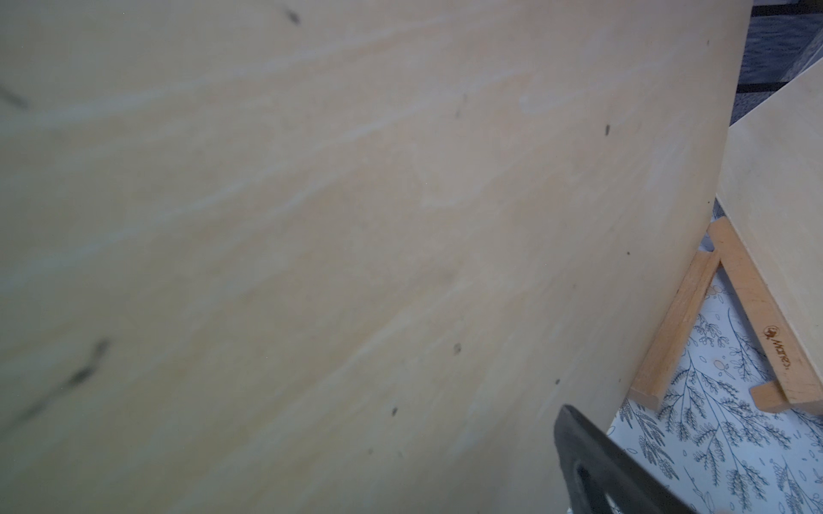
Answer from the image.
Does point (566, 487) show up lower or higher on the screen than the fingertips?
Lower.
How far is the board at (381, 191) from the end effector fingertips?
Roughly 7.6 centimeters.
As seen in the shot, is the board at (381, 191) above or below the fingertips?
Above.
